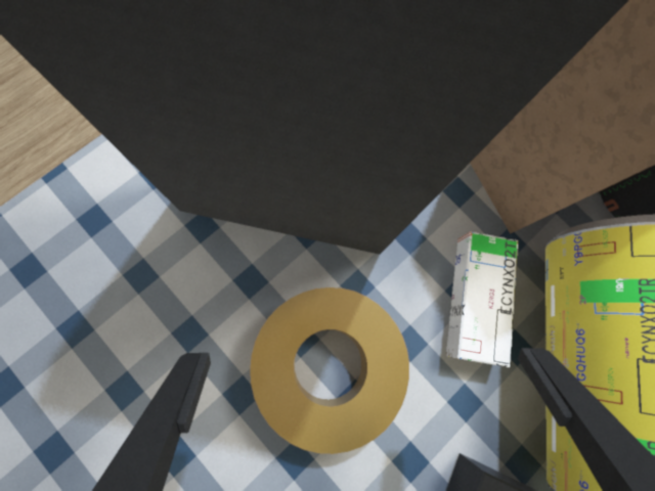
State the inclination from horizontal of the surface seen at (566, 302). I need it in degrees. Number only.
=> 85
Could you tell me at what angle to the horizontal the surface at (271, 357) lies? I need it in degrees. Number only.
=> 0
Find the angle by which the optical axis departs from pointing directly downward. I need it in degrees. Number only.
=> 13
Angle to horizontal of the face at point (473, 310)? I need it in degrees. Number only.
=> 0
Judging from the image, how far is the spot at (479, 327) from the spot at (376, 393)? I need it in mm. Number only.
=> 56
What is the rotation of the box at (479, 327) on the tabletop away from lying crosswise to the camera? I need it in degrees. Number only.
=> 80
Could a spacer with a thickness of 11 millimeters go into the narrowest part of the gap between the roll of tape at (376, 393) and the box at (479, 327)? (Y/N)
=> Y
